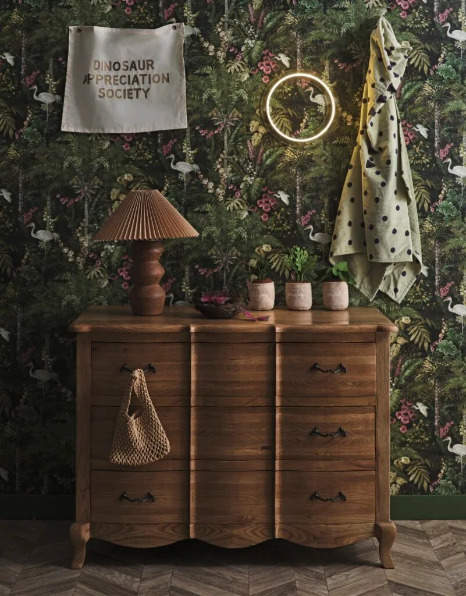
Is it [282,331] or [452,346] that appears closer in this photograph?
[282,331]

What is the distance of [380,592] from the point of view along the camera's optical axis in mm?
2502

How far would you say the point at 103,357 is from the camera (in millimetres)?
2648

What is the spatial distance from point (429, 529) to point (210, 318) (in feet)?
4.57

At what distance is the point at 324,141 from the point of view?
3057 millimetres

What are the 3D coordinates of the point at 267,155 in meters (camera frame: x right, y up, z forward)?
(0.16, 0.65, 3.06)

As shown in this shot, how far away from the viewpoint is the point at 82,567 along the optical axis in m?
2.71

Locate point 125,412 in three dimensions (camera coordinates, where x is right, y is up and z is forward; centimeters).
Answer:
(-41, -43, 256)

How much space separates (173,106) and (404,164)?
1058 millimetres

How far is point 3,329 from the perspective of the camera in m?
3.15

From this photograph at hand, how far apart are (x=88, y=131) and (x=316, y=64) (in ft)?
3.51

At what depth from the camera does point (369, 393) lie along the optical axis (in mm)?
2641

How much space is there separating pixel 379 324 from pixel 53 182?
5.25 feet

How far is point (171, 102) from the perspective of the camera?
3035mm

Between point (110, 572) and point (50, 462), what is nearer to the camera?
point (110, 572)

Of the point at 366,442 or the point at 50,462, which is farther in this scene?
the point at 50,462

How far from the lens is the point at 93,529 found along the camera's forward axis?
2684 millimetres

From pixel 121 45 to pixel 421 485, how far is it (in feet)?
7.98

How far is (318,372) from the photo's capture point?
2.63 meters

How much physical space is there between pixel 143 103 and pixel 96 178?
1.31 feet

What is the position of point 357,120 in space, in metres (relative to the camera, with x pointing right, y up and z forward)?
(0.56, 0.80, 3.05)
